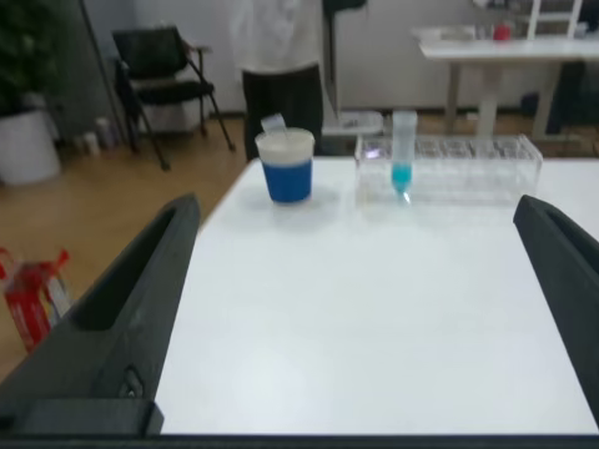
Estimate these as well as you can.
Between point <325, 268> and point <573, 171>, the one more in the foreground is point <325, 268>.
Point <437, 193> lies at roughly 0.551 m from the camera.
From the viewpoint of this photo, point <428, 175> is 0.554 m away.
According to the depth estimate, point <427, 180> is 0.546 m from the camera.
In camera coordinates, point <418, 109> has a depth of 3.390 m.
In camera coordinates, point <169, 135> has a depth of 3.274 m.
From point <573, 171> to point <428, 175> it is 0.254 m.
